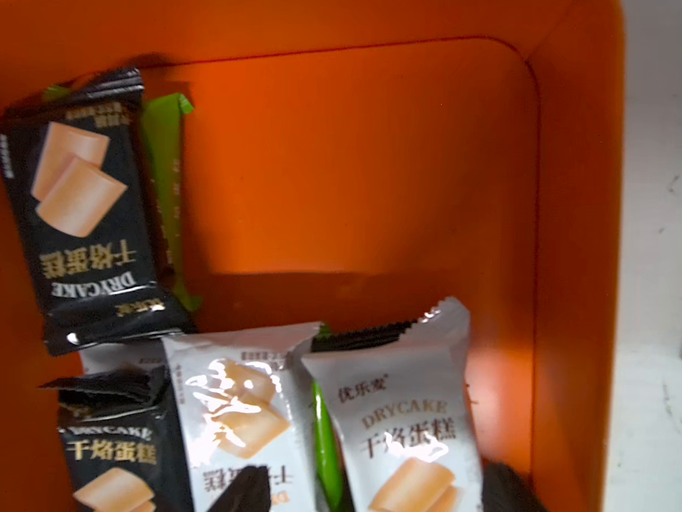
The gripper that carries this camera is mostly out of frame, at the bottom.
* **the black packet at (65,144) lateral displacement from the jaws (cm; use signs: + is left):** 9
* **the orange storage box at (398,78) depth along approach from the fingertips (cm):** 8
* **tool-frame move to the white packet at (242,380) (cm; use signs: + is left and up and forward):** 4, 0, 3
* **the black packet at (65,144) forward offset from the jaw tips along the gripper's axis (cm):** 6
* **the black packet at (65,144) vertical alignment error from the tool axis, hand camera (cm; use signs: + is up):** 7
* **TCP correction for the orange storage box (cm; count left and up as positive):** -1, 8
